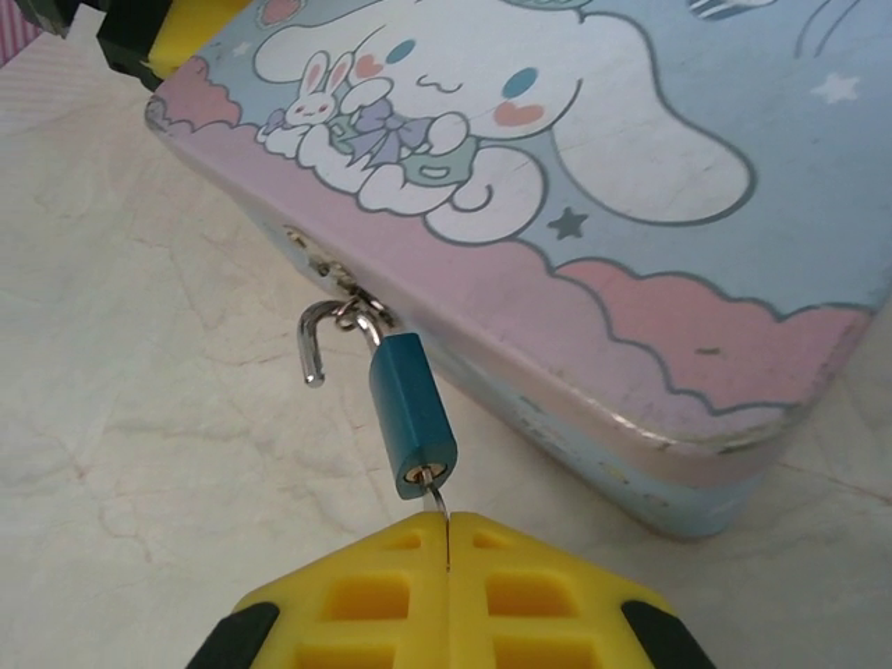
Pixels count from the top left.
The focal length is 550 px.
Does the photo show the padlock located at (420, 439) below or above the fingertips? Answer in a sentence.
The padlock located at (420, 439) appears above the fingertips in the photo.
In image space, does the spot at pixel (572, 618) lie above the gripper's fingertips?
No.
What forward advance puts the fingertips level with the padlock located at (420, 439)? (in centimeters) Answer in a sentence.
Along where the gripper points, the separation between its tips and the padlock located at (420, 439) is 0.8 centimeters.
